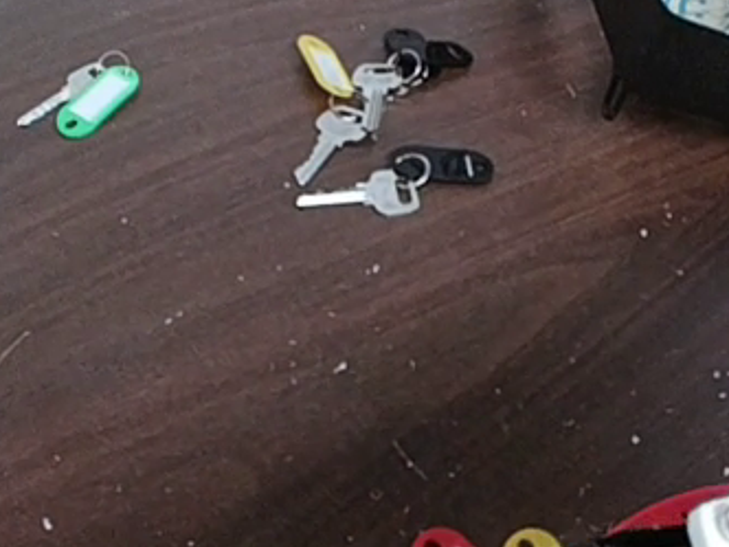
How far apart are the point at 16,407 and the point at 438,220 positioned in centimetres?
18.9

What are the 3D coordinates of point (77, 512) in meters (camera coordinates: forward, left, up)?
(0.234, 0.101, -0.078)

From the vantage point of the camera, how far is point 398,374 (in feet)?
0.902

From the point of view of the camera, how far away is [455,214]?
0.325 meters

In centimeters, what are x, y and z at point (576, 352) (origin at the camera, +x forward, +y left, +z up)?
(28.7, -8.5, -3.2)

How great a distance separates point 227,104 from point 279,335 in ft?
0.434

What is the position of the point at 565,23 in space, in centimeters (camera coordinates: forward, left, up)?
(42.7, -11.8, 15.6)

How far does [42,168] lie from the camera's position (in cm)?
32.1

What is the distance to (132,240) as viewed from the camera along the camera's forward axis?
30.2cm

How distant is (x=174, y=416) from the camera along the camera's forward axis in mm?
258

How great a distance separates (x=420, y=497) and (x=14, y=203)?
0.710 feet

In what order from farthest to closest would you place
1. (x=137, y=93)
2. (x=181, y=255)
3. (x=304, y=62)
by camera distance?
1. (x=304, y=62)
2. (x=137, y=93)
3. (x=181, y=255)

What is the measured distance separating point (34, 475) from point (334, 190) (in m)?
0.171

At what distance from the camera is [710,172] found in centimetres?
36.3

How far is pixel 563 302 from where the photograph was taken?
0.302m

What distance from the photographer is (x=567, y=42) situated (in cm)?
41.5

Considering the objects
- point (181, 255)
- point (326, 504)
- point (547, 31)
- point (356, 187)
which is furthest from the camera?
point (547, 31)

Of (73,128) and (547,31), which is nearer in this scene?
(73,128)

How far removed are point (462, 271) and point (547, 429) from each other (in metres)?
0.077

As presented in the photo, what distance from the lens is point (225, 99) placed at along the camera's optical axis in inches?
13.97

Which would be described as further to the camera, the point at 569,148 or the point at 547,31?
the point at 547,31

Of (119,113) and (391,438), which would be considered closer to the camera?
(391,438)

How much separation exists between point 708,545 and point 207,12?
0.377m
